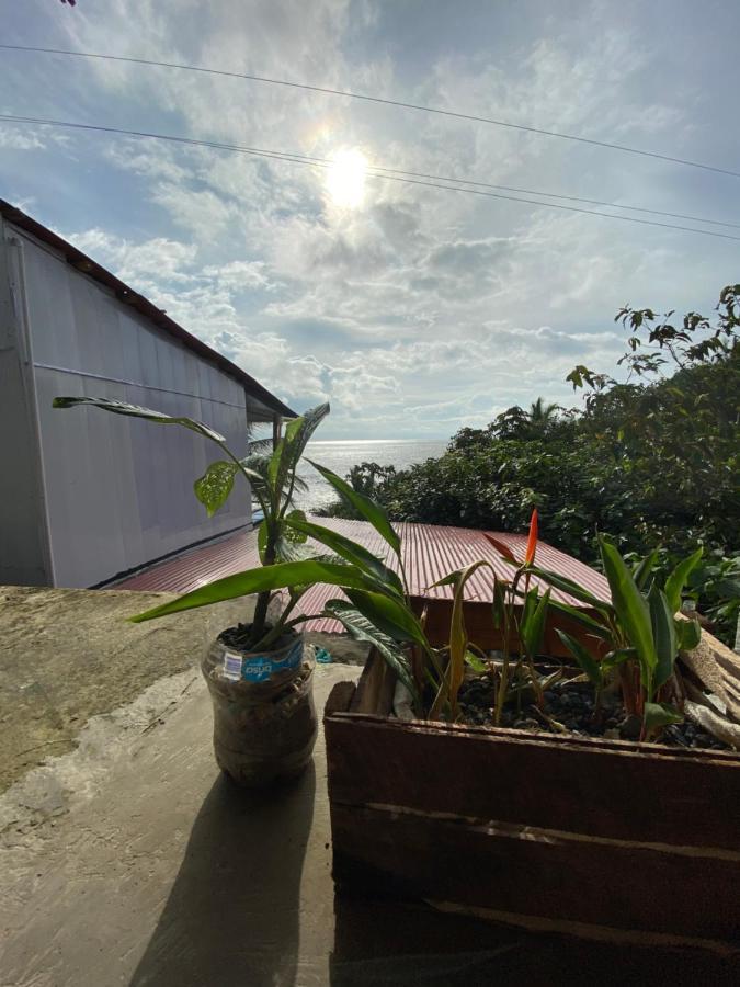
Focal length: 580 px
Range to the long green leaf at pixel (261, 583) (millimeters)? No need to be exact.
About 725mm
